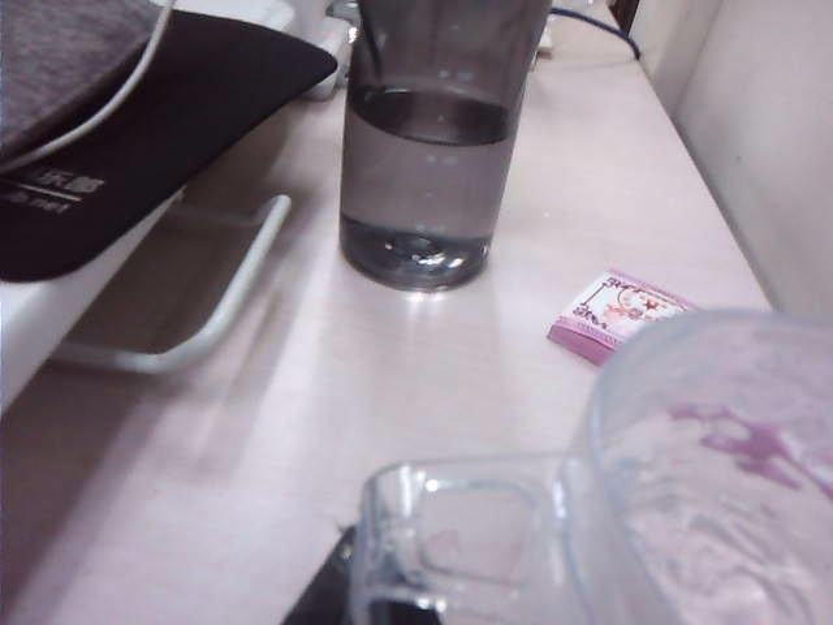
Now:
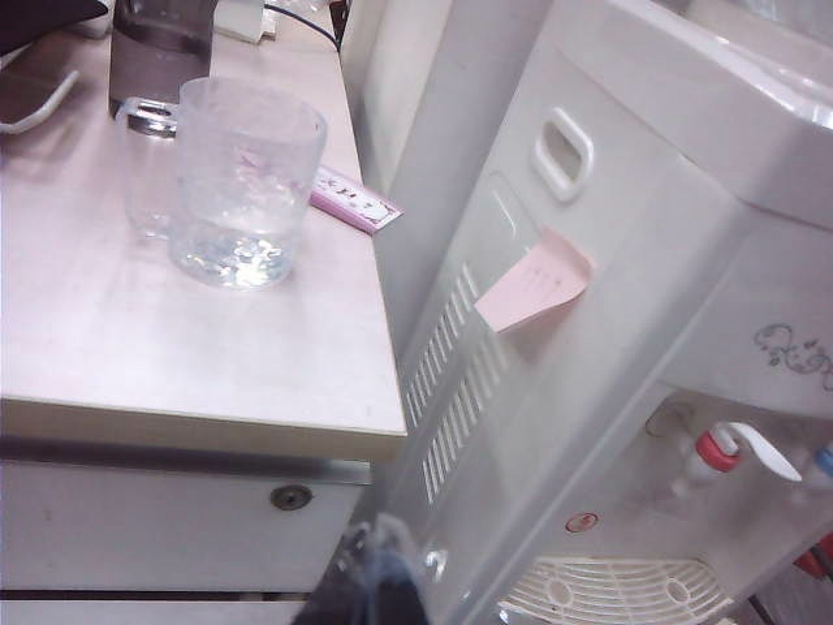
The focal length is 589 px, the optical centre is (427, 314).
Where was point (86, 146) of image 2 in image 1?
[301, 340]
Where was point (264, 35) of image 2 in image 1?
[539, 53]
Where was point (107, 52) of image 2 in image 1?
[338, 123]
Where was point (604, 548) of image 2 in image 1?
out of view
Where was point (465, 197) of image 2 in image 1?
out of view
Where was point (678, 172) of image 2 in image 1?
out of view
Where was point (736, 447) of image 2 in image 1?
out of view
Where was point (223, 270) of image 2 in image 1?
out of view
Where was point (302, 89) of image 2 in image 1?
[612, 135]
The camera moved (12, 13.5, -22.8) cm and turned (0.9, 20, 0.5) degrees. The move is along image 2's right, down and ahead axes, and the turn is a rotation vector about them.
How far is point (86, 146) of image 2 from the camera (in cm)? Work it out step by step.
Match in image 1: (301, 340)
Lens distortion: small
Corrected for the turn = (301, 340) rotated by (-0.9, -20, -0.5) degrees = (58, 356)
Shift in y = 356 − 146 = 210 px
Pixels from centre = 356 − 314 = 42 px
Depth = (focal length × move down − pixels from centre × move ahead) / shift = (589 × 13.5 − 42 × (-22.8)) / 210 = (7951.5 − (-957.6)) / 210 = 8909.1 / 210 = 42.4 cm
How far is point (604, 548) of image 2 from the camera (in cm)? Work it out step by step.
Match in image 1: out of view, so can't triangulate
Depth by eye ≈ 50.3 cm
